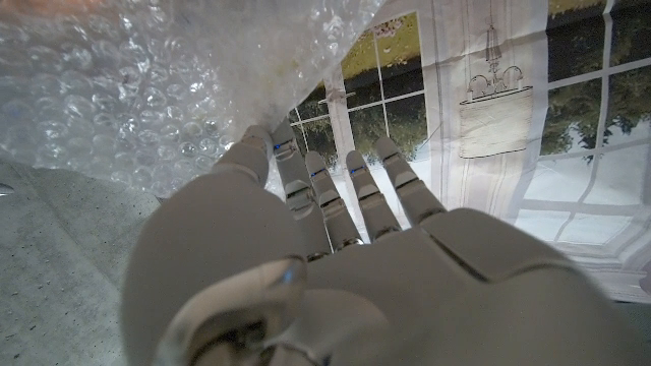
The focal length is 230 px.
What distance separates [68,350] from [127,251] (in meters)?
0.275

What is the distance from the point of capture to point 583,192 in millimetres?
440

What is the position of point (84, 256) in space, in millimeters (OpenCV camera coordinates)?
(-743, 197, 714)

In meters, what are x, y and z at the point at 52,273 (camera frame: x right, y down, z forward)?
(-0.777, 0.227, 0.656)

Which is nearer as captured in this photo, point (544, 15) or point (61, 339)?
point (544, 15)

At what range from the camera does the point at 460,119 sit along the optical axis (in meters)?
0.423

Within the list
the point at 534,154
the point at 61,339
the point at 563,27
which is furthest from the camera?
the point at 61,339

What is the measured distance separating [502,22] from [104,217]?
1.153 metres

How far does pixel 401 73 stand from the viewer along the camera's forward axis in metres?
0.426

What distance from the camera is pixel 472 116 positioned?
0.417 meters

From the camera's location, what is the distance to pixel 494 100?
15.77 inches

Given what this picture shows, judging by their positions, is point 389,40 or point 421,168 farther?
point 421,168

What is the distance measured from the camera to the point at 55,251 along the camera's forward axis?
66.5cm

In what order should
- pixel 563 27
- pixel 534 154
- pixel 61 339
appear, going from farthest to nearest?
1. pixel 61 339
2. pixel 534 154
3. pixel 563 27

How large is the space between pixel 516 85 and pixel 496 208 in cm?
26.6

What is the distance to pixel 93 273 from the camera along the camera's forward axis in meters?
0.723

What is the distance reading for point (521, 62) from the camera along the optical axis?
0.377 m

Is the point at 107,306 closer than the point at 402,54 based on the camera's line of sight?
No

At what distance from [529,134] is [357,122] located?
0.311m

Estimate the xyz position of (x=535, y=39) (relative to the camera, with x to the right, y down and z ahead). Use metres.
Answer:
(0.348, -0.223, 0.367)

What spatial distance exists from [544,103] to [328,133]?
0.388 metres

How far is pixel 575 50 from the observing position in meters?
0.360

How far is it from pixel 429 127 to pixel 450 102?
5.1 centimetres
